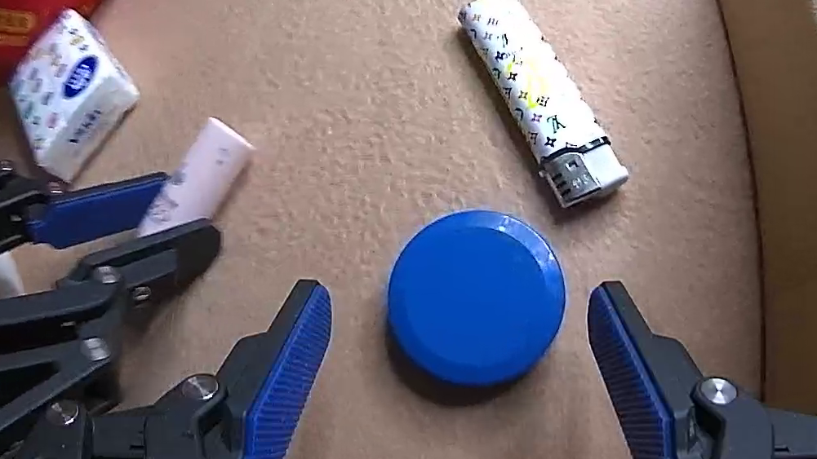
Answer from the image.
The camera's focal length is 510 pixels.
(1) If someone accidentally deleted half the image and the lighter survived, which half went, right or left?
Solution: Left
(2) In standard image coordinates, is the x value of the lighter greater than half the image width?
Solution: Yes
